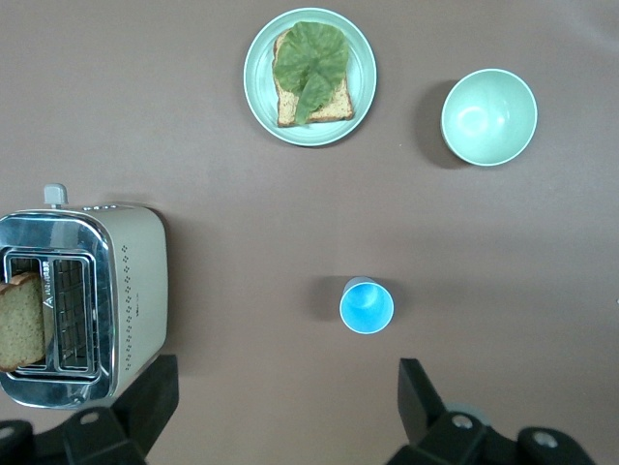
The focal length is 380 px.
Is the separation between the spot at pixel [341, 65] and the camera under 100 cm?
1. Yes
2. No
1.
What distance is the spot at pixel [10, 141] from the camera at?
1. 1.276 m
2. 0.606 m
2.
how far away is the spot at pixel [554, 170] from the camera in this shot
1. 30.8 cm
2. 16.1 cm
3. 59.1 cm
3.
